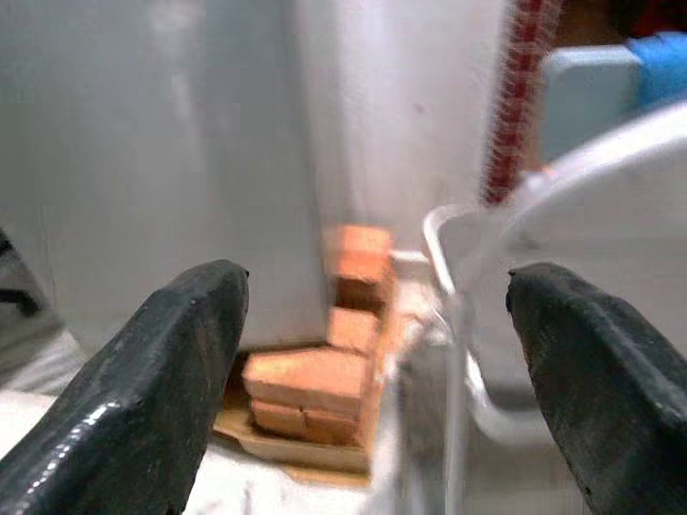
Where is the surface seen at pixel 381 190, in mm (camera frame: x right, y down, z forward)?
(94, -145, 1014)

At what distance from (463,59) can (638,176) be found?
68.1 cm

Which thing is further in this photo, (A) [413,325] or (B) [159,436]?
(A) [413,325]

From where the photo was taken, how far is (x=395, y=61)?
0.851 m

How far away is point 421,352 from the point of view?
973mm

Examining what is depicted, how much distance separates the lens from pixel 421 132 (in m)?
0.916

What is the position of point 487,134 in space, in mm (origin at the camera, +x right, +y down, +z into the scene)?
(301, -242, 889)

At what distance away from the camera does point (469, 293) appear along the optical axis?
0.402 metres

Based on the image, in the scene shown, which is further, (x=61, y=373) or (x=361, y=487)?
(x=61, y=373)

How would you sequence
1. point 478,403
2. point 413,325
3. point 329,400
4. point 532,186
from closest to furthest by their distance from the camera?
point 532,186 < point 478,403 < point 329,400 < point 413,325

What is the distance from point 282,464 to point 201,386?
0.822 metres

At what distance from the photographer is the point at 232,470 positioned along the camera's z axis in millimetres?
808

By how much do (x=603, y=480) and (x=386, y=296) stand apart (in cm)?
94.4

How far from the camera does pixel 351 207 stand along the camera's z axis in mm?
1051

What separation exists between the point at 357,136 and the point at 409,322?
0.449 metres

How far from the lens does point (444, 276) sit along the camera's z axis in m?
0.595

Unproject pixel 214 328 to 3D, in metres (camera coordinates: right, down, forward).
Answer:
(-0.024, 0.014, 0.081)

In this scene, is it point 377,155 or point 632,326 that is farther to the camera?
point 377,155

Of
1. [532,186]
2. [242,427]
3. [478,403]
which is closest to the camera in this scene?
[532,186]

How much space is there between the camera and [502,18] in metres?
0.779

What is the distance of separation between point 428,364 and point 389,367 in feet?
0.285

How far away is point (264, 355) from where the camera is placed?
0.775 m

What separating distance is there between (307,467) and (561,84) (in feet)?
2.531
